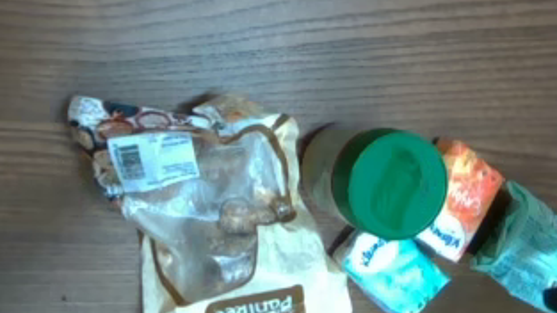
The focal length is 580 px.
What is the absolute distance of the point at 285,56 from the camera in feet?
1.32

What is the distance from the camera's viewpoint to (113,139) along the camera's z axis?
1.104 feet

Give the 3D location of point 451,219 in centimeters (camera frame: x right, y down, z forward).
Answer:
(12.3, 4.5, 42.1)

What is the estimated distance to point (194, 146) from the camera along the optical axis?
1.132 feet

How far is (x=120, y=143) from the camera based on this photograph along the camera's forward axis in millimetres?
337

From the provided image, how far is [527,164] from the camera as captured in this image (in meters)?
0.47

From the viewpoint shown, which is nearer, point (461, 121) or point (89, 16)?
point (89, 16)

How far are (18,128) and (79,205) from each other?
2.45 inches

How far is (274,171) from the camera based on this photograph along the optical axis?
1.242 ft

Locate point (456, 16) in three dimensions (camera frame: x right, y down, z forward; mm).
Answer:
(133, -105, 438)

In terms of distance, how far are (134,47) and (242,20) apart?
7.5 centimetres

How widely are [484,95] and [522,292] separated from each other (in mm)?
156

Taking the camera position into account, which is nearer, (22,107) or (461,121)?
(22,107)

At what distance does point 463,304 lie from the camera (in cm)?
47.1

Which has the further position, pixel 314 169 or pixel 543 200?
pixel 543 200

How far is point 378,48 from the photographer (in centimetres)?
42.3

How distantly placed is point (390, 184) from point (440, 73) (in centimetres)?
13.6
